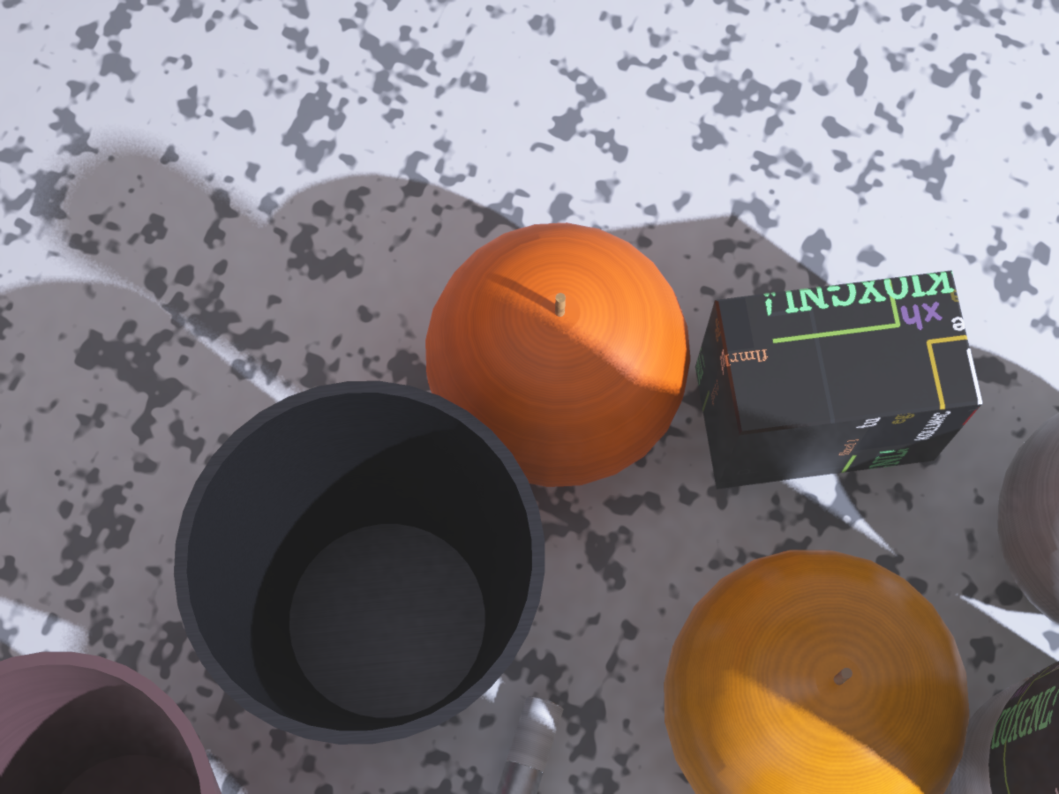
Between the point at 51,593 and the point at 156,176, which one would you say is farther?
the point at 156,176

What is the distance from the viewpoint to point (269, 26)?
52.6 centimetres

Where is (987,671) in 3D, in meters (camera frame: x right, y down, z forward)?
(0.127, 0.076, 0.464)

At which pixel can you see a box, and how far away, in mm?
[835,378], 431 mm

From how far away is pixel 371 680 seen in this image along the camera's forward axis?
1.506ft

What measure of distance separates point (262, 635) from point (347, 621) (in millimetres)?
34

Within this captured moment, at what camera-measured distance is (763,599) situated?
40.7cm

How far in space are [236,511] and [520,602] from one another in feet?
0.245

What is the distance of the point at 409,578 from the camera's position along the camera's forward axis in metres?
0.468

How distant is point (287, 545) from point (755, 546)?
5.18 inches

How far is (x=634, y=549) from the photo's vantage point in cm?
47.5

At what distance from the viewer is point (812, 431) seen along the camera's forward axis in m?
0.434

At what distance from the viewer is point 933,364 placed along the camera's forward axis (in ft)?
1.420

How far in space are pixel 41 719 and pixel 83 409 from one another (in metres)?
0.109

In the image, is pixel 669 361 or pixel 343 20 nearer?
pixel 669 361

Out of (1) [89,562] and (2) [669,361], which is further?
(1) [89,562]

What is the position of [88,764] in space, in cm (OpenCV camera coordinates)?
(-11.8, 9.8, 44.9)

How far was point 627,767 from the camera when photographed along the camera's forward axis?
1.496 feet
